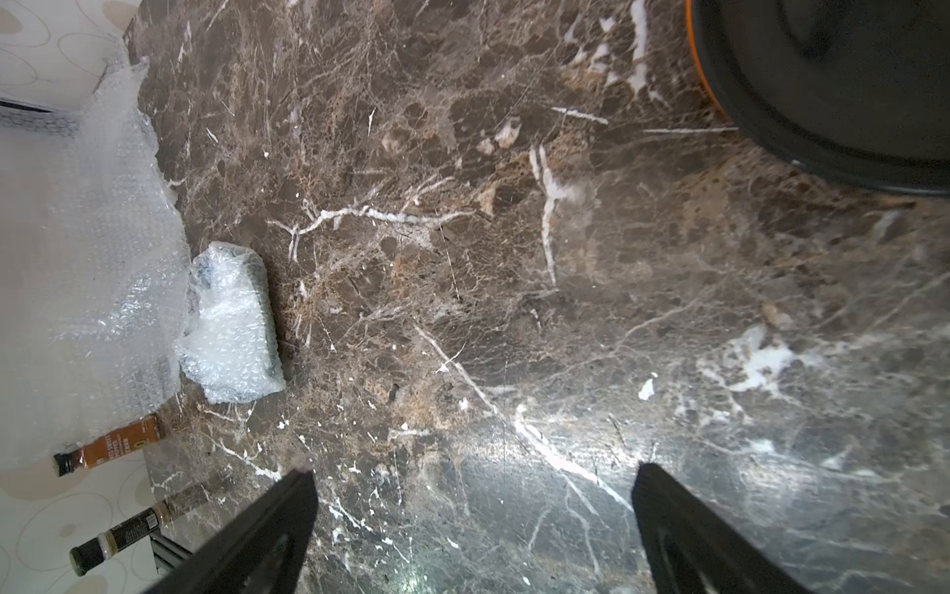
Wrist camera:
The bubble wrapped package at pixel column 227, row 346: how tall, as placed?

4.7 cm

